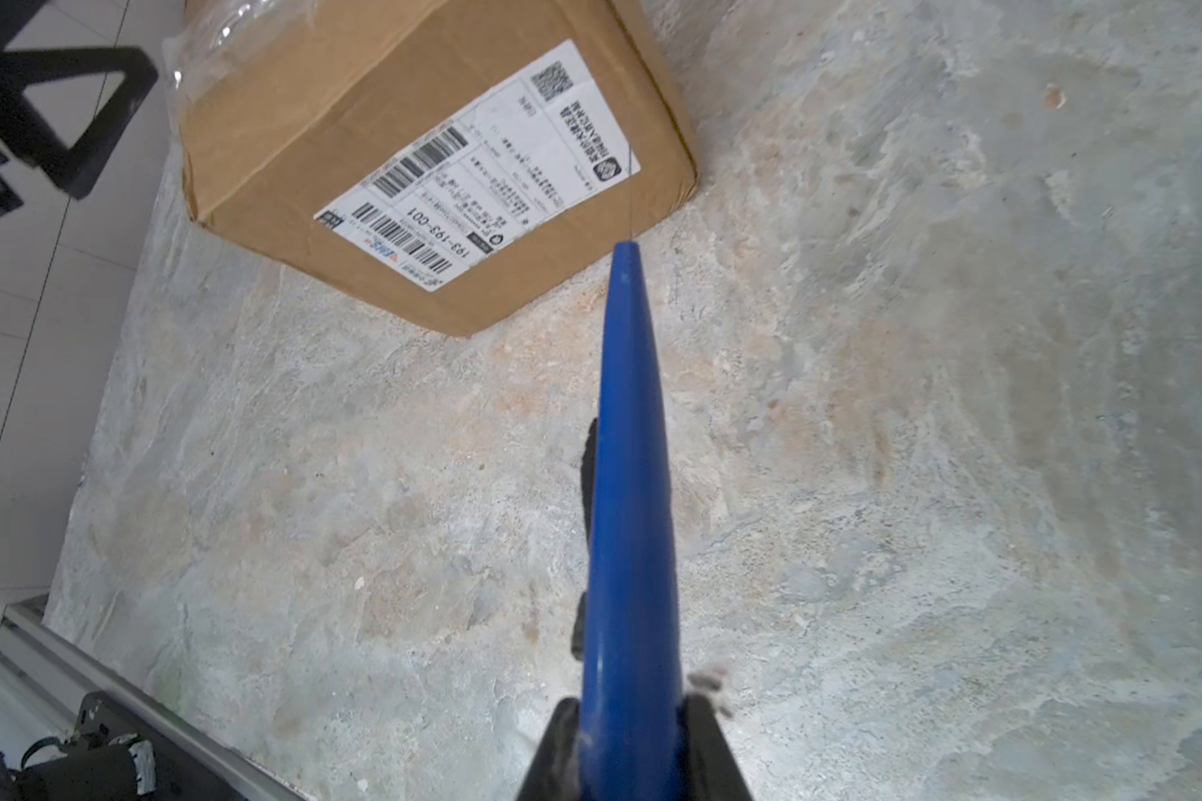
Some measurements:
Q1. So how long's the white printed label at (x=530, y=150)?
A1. 0.126 m

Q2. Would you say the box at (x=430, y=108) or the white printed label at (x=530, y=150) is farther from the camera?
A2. the white printed label

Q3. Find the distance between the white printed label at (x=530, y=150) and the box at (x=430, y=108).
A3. 0.045 m

